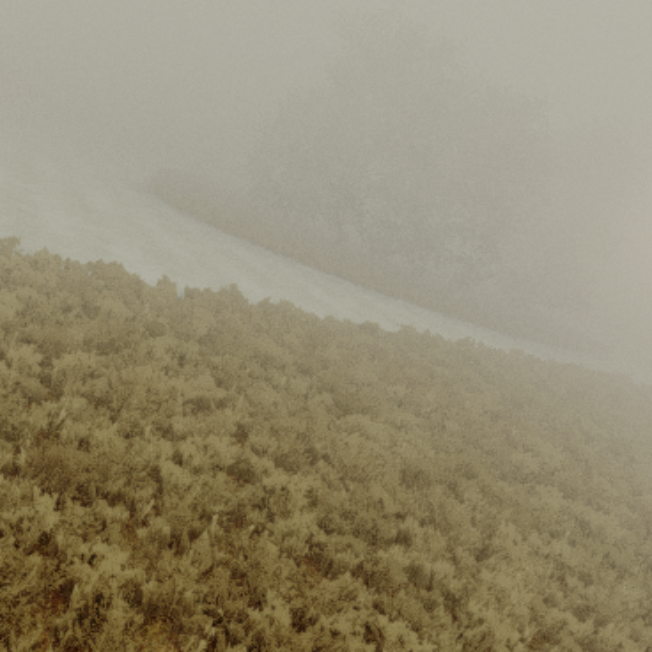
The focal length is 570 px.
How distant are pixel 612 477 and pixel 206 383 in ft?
34.0

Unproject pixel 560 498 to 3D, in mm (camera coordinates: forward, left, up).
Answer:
(11121, -4426, -3336)

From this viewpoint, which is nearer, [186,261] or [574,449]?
[574,449]

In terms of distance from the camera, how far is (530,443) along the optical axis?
1411 centimetres

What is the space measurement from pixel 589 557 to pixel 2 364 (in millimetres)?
9241

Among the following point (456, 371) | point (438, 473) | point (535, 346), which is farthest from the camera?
point (535, 346)

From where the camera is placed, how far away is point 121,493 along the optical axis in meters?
6.23

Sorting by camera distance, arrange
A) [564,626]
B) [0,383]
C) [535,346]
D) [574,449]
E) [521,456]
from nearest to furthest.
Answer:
1. [0,383]
2. [564,626]
3. [521,456]
4. [574,449]
5. [535,346]

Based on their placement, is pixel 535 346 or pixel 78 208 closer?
pixel 78 208

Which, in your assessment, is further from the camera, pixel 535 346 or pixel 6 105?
pixel 6 105

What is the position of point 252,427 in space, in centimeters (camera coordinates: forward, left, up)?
(939, 126, -174)

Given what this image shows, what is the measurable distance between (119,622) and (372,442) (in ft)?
20.6

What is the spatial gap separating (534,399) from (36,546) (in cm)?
1729

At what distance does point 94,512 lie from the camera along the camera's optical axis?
18.6 ft

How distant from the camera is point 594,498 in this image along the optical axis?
41.7 ft

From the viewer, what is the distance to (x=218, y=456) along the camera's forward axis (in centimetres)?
742

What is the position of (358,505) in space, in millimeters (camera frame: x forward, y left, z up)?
(7979, -446, -2578)

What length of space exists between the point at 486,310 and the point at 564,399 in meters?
21.6

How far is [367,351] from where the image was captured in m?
17.1
